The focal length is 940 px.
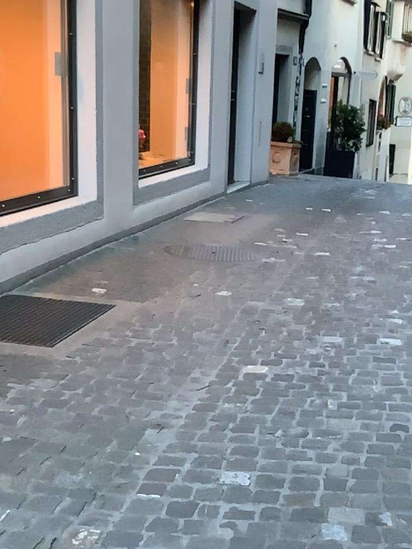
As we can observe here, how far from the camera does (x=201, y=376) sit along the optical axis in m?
4.04

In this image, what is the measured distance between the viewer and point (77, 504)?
2.80 m

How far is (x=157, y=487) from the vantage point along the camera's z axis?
9.62 feet

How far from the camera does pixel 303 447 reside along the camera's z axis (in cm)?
323

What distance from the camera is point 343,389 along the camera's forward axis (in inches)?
151

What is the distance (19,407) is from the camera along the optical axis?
3.58 metres

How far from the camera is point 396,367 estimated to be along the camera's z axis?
4151 mm

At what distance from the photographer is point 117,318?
16.3ft
